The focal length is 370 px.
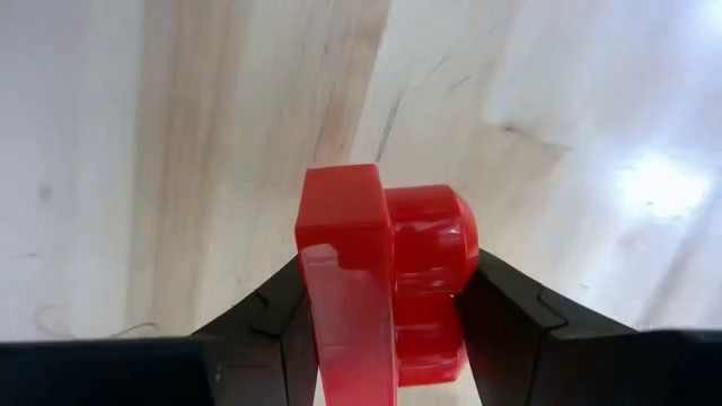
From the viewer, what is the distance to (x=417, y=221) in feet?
0.254

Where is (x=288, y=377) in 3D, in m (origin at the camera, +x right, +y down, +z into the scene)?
(-0.012, 0.031, 0.064)

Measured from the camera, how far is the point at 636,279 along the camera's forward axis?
0.183 metres

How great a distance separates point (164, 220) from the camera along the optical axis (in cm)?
13.1

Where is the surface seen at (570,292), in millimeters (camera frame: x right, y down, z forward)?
(103, 45, 177)

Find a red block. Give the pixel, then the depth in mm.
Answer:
[378,288], 73 mm

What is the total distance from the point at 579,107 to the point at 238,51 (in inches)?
5.15

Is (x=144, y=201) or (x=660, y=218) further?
(x=660, y=218)

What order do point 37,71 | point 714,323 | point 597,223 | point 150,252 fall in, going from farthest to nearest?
point 714,323
point 597,223
point 150,252
point 37,71

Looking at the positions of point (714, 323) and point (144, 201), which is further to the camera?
point (714, 323)

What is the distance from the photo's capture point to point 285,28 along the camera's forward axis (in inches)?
4.65

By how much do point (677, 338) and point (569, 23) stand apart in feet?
0.428

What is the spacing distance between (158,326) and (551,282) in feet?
0.567

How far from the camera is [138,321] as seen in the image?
141mm

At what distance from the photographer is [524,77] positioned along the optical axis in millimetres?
138

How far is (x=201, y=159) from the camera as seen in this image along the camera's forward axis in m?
0.126

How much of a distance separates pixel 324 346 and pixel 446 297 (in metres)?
0.029

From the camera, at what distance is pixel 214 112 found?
4.81 inches
